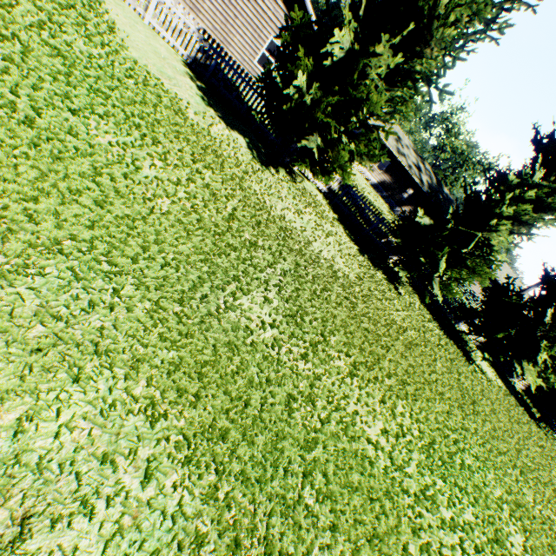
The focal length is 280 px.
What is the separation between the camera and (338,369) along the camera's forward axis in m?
5.50

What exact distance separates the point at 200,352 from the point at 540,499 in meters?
13.6

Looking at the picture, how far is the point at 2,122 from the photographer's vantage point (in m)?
3.41

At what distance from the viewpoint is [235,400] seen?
3.40m

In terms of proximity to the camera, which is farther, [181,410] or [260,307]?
[260,307]

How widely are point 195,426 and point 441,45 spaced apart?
10.2 meters

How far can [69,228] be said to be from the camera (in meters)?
3.26

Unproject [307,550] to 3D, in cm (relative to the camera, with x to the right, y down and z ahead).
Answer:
(33, 298, 304)

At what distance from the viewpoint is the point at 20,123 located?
3613 millimetres

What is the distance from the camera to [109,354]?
2.79m

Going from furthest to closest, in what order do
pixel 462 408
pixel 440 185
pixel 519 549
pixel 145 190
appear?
pixel 440 185
pixel 462 408
pixel 519 549
pixel 145 190

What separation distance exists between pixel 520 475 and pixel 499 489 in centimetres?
304

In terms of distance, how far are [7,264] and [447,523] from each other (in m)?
7.64

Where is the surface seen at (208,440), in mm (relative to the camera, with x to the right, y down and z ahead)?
(-753, 1744, 2992)

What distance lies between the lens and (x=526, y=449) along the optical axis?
12.6 metres

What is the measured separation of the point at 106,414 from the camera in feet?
8.21

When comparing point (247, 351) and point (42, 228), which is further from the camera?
point (247, 351)

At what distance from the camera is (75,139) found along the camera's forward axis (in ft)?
13.8

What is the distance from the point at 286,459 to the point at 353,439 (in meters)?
1.62

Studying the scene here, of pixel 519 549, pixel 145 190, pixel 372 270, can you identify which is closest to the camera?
pixel 145 190

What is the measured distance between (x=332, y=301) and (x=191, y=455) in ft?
16.5

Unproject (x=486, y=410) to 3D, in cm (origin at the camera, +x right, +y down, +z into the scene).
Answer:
(847, 539, 1131)

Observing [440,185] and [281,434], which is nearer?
[281,434]
